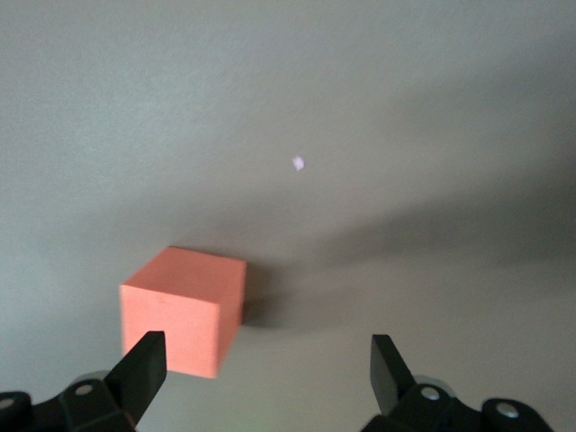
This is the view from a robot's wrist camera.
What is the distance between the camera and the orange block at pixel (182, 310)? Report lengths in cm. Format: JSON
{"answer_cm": 21.3}
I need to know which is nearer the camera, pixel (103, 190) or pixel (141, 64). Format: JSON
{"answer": "pixel (141, 64)"}
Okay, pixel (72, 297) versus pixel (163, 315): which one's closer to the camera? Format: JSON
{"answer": "pixel (163, 315)"}
